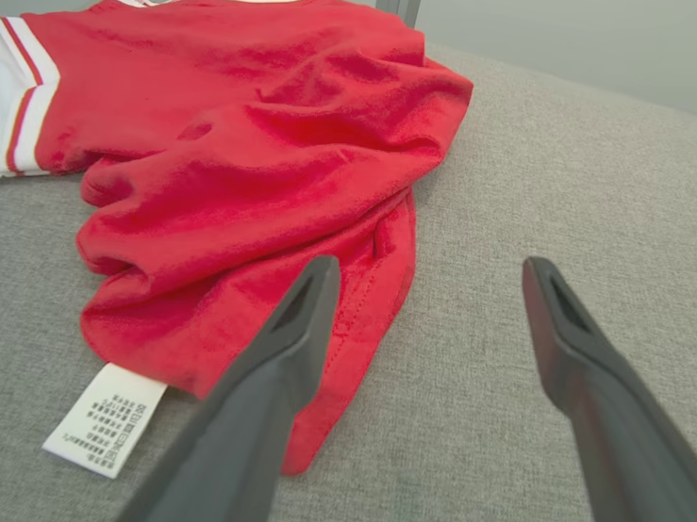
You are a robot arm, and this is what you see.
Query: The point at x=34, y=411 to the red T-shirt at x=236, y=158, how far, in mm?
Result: 111 millimeters
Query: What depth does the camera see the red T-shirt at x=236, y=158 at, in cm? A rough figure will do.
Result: 19 centimeters
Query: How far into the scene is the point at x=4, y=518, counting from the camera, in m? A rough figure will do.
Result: 0.15 meters
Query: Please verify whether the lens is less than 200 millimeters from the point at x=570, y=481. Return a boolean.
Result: true
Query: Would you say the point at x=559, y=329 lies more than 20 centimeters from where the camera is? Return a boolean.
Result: false
